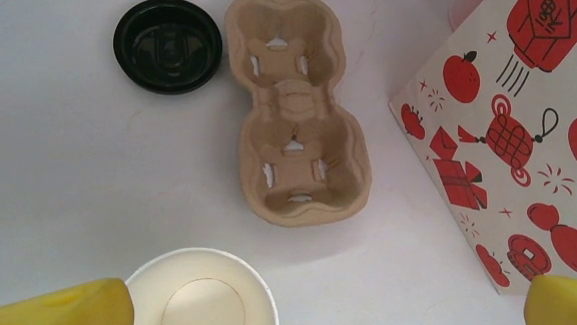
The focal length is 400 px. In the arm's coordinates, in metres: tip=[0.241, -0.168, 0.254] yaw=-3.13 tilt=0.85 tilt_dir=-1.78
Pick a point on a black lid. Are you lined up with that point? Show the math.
Black lid: at (167, 41)
Going straight down, the gripper lands at: (268, 303)
Gap right in the image ~ -0.092 m
Gap up in the image ~ 0.224 m
Image right, in the arm's axes = (cos(yaw), sin(yaw)) = (cos(-3.13), sin(-3.13)) = (-1.000, -0.012)
Image up, in the arm's axes = (-sin(yaw), cos(yaw)) = (0.012, -1.000)
Move = gap right * image right + gap up * image up = -0.092 * (-1.000, -0.012) + 0.224 * (0.012, -1.000) = (0.095, -0.223) m
Target = tip + move = (0.241, -0.168) + (0.095, -0.223) = (0.336, -0.391) m
Length of the move = sqrt(0.095**2 + (-0.223)**2) = 0.242 m
Lined up (within 0.02 m)? 0.242 >= 0.02, so no
